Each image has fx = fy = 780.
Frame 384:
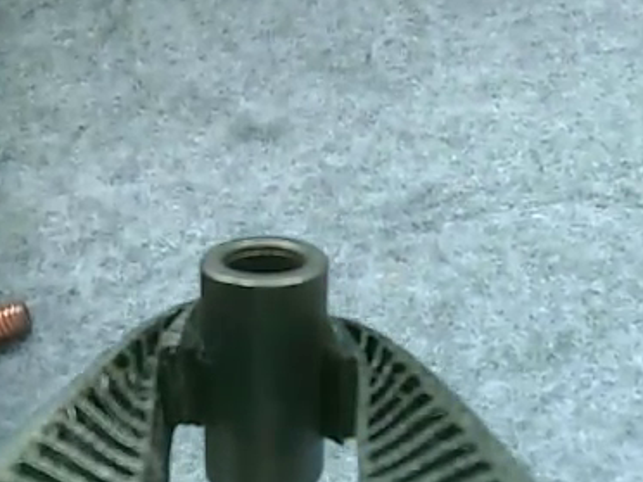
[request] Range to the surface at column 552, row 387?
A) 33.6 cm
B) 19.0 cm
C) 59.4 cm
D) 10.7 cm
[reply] B) 19.0 cm
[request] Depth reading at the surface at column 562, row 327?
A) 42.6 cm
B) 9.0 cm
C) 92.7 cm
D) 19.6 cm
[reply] D) 19.6 cm
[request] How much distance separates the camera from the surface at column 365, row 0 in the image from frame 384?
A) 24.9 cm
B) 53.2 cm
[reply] A) 24.9 cm
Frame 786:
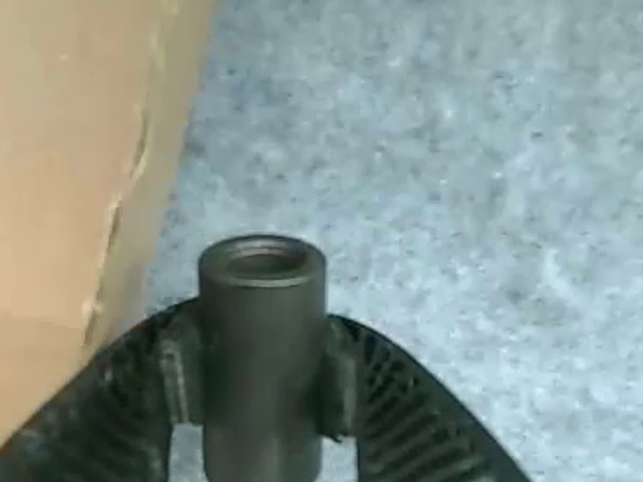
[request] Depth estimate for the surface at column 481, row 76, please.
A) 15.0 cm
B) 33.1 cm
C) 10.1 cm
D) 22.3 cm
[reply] A) 15.0 cm
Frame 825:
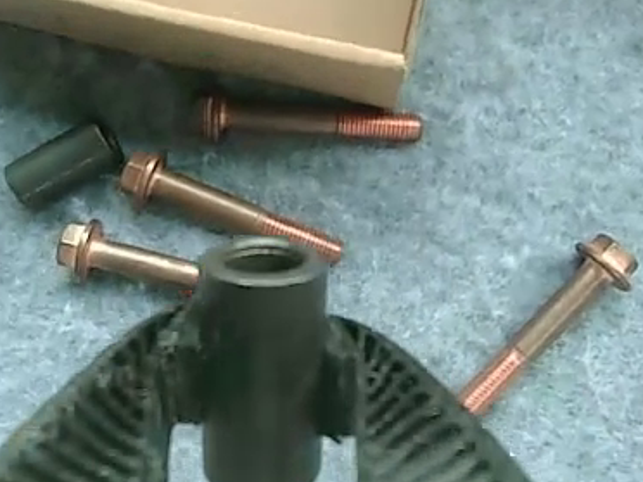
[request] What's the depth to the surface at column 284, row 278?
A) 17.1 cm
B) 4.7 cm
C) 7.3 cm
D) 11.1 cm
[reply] D) 11.1 cm
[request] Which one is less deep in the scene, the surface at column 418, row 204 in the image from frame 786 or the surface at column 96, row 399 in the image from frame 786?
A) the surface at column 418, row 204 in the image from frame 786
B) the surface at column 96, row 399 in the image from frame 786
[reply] B) the surface at column 96, row 399 in the image from frame 786
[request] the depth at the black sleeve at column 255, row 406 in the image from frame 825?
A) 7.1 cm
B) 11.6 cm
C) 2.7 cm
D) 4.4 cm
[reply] B) 11.6 cm
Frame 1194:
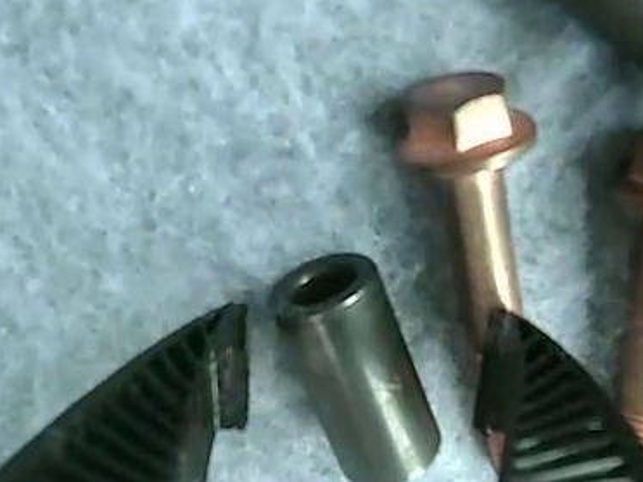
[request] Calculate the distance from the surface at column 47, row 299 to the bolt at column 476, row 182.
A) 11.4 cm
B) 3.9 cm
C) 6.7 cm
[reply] C) 6.7 cm
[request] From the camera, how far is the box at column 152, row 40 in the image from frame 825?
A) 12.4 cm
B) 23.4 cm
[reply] B) 23.4 cm
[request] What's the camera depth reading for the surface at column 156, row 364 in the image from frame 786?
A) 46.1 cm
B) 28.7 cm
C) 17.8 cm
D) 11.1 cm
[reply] D) 11.1 cm
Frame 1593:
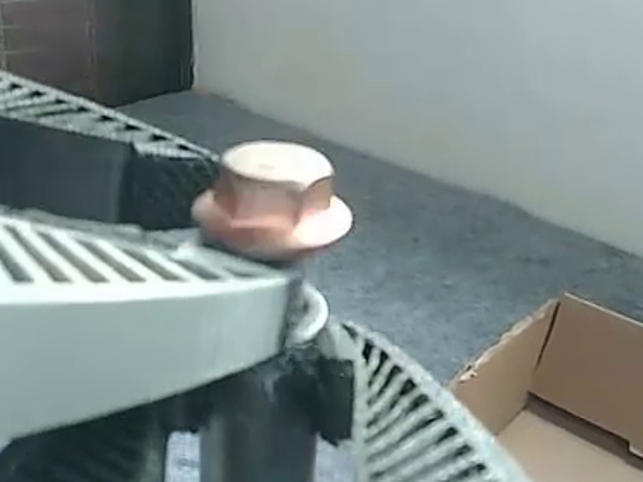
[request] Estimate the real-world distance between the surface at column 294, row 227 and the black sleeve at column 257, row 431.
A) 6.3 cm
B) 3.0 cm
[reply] B) 3.0 cm
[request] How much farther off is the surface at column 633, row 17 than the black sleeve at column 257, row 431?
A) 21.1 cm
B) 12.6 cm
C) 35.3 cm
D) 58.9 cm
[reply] C) 35.3 cm
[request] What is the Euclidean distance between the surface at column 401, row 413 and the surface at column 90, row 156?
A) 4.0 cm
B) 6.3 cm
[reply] B) 6.3 cm
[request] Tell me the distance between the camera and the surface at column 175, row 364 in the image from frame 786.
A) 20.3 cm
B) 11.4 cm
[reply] B) 11.4 cm
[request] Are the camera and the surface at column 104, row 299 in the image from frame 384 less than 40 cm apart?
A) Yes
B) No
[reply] A) Yes
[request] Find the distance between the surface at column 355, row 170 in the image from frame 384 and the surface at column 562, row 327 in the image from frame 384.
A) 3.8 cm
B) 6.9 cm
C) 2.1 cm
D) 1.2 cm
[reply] B) 6.9 cm
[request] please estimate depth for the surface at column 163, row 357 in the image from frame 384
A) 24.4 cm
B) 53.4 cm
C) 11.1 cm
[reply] C) 11.1 cm
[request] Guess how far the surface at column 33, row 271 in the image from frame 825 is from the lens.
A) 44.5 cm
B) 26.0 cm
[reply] B) 26.0 cm
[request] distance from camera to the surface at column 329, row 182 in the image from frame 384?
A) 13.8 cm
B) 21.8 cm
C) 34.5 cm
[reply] B) 21.8 cm
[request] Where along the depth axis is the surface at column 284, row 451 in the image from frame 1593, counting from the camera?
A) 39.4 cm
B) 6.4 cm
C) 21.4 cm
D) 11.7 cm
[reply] D) 11.7 cm
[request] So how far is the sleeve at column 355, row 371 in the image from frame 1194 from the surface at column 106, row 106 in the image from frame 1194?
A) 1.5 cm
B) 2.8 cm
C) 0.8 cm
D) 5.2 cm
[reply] D) 5.2 cm
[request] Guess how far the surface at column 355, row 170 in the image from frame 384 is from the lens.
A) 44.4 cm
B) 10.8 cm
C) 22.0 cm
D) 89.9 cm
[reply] C) 22.0 cm
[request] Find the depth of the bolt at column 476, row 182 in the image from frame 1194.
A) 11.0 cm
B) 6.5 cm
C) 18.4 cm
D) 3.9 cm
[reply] A) 11.0 cm
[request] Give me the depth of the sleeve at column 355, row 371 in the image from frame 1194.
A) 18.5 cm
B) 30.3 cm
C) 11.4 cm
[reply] C) 11.4 cm
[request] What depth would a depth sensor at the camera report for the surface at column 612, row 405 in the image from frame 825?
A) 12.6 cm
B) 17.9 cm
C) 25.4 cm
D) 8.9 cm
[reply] C) 25.4 cm
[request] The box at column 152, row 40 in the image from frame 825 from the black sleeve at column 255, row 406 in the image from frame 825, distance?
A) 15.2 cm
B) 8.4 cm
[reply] A) 15.2 cm
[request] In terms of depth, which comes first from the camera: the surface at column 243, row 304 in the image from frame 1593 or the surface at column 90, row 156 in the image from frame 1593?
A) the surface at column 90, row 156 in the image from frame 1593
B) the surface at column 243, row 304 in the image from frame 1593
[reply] B) the surface at column 243, row 304 in the image from frame 1593
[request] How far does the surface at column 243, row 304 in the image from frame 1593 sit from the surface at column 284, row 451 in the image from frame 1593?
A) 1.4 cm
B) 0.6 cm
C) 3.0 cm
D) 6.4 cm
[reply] C) 3.0 cm
